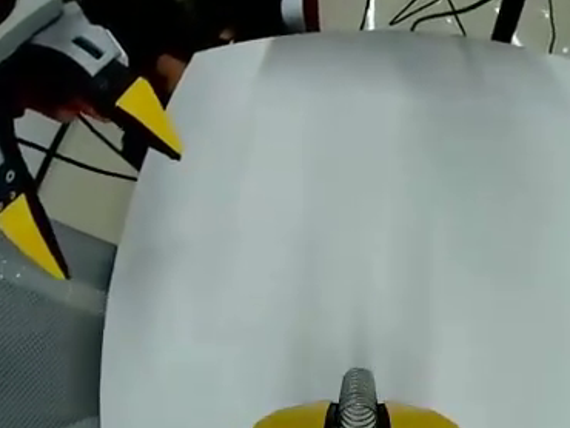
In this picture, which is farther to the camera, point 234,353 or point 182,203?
point 182,203

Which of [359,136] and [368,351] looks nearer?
[368,351]

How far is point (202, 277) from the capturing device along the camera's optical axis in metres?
0.238

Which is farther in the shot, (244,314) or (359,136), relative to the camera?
(359,136)

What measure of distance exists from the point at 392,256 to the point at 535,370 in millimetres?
133

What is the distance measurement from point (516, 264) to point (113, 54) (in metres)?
0.295

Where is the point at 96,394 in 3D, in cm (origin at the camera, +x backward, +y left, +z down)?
(-23.3, 18.7, 15.4)

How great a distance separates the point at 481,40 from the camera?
0.314m

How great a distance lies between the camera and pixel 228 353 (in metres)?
0.208

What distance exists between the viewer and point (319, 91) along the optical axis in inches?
12.00

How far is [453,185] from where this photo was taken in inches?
9.00

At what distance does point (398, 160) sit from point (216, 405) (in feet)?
0.753

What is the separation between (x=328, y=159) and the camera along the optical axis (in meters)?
0.263

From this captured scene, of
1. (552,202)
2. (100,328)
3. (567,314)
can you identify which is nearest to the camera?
(567,314)

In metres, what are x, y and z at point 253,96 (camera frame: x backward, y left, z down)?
(-0.321, 0.036, -0.121)

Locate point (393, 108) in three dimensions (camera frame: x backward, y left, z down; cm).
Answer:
(-27.7, -9.5, -10.0)

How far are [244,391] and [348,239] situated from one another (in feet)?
0.423

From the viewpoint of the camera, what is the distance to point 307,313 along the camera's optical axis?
0.209 meters

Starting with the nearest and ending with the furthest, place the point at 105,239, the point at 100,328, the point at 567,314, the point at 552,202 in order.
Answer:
the point at 567,314 → the point at 552,202 → the point at 100,328 → the point at 105,239

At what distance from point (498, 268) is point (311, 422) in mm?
181

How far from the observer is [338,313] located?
204 millimetres

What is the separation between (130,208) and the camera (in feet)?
0.953

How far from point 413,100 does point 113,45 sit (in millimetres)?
253
